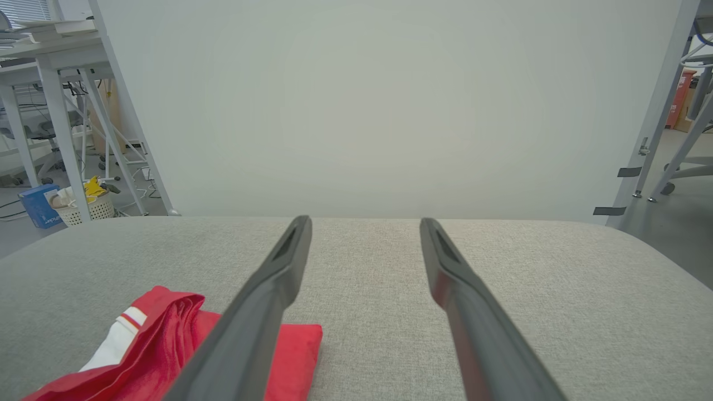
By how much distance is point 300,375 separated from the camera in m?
0.20

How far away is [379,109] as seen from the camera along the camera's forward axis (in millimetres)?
592

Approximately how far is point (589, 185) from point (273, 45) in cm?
74.6

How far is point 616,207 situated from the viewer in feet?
1.95

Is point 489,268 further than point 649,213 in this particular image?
No

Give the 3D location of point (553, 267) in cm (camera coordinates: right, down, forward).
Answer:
(24.3, 8.2, 32.9)

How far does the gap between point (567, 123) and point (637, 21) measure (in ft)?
0.63

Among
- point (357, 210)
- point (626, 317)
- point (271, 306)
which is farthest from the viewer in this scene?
point (357, 210)

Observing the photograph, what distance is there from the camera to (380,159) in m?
0.64

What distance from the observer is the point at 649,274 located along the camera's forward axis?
0.31 metres

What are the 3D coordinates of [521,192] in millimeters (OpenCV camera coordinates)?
(378, -16, 613)

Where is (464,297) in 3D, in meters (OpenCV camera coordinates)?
(0.029, 0.026, 0.072)

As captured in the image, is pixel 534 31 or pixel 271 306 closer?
pixel 271 306

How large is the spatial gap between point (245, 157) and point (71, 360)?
539 millimetres

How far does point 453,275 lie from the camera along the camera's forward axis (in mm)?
78

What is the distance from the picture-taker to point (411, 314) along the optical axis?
0.888ft

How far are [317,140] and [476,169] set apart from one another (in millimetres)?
370

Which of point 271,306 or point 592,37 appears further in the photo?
point 592,37

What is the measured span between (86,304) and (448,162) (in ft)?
2.12

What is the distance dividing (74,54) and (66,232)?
0.71m

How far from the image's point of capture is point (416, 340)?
0.805 ft

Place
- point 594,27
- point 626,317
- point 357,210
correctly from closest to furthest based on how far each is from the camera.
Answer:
point 626,317, point 594,27, point 357,210

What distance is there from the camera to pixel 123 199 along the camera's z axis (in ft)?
5.50
